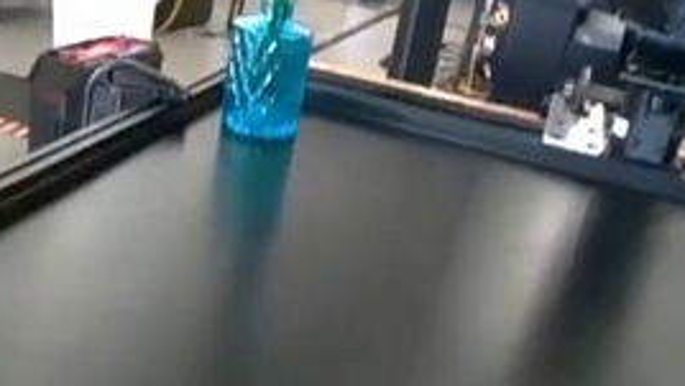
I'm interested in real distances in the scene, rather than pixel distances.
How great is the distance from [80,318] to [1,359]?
49mm

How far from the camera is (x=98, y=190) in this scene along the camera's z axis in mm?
521

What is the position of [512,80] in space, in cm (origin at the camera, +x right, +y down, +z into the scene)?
(21.8, -14.2, 113.5)

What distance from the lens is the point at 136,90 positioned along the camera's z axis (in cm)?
65.9

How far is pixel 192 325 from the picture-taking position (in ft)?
1.28

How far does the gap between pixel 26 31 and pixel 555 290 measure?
3778 mm

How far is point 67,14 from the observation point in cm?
307.4

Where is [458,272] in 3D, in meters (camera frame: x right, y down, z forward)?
(0.068, 0.049, 0.502)

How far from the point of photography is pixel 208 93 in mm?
718

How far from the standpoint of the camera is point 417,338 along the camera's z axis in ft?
1.38

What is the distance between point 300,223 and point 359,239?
39 millimetres

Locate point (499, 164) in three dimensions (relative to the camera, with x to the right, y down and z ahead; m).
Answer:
(0.128, -0.021, 0.713)

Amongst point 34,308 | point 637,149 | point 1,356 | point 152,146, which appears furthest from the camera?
point 637,149

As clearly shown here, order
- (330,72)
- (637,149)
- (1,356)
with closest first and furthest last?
(1,356)
(637,149)
(330,72)

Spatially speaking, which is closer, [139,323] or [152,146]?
[139,323]

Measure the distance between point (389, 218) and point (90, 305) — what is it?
0.23m

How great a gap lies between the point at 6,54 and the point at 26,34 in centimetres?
36.0

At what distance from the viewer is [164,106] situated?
652mm

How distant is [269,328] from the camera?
0.40 meters

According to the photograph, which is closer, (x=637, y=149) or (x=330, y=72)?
(x=637, y=149)

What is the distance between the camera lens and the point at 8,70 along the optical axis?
3.31 meters

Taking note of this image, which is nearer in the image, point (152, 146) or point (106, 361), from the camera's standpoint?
point (106, 361)
